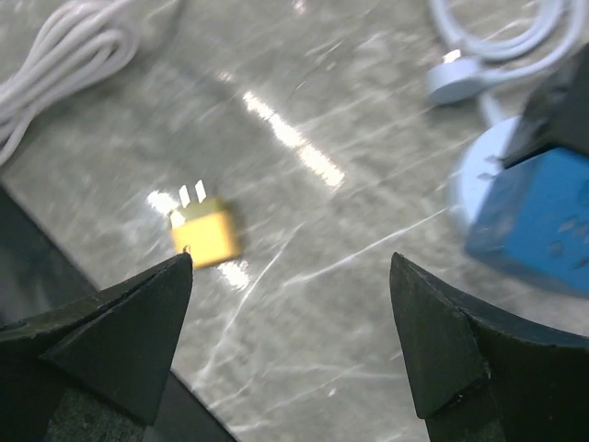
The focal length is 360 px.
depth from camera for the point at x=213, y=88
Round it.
29 centimetres.
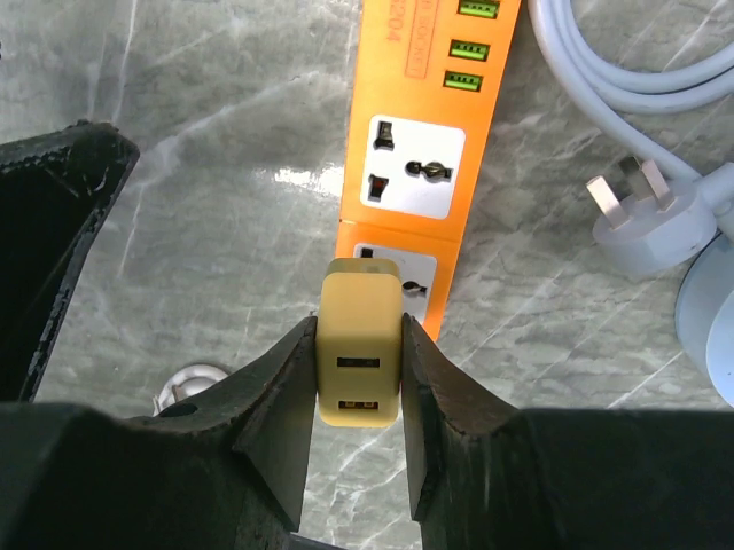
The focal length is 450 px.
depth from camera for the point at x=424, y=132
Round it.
16 centimetres.
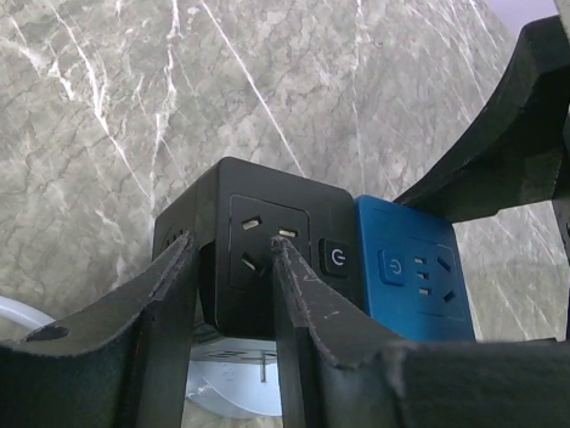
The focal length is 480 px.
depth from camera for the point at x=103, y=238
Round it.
21 centimetres.
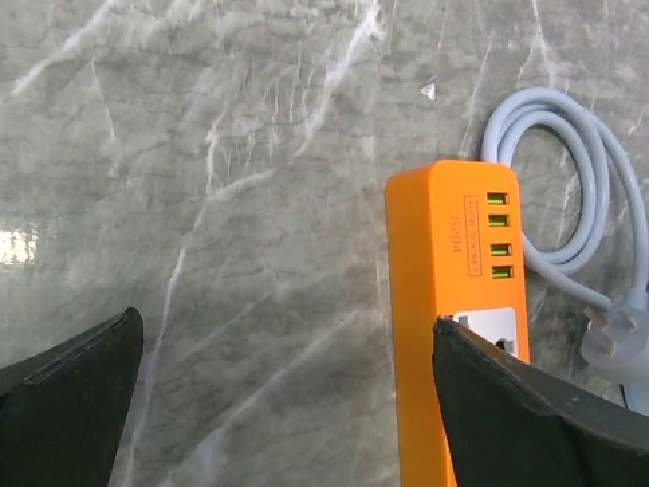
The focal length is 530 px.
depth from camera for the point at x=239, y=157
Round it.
20 centimetres.
